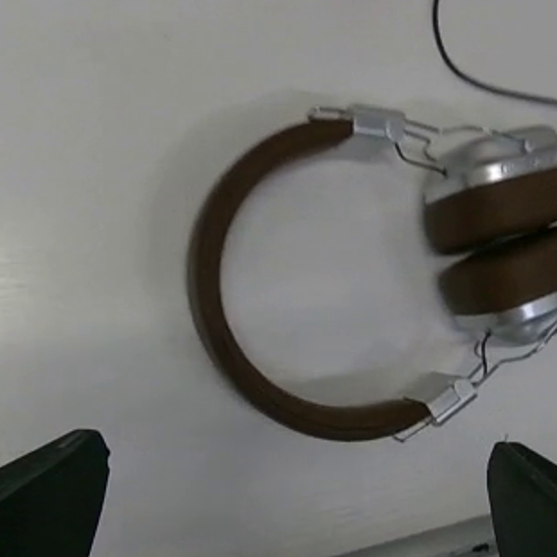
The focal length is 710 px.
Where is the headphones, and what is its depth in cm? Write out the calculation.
Position in the image: (527, 279)
Endpoints: (397, 112), (397, 437)
Span in the image = 437 − 112 = 325 px
True span ≈ 15.1 cm
Depth = focal length × true span / span in the image = 710 × 15.1 / 325 = 33.0 cm
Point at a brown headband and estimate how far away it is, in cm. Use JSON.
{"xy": [315, 419], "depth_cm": 32.4}
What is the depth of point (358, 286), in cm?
36.3
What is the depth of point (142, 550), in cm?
32.5
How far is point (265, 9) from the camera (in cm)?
33.6
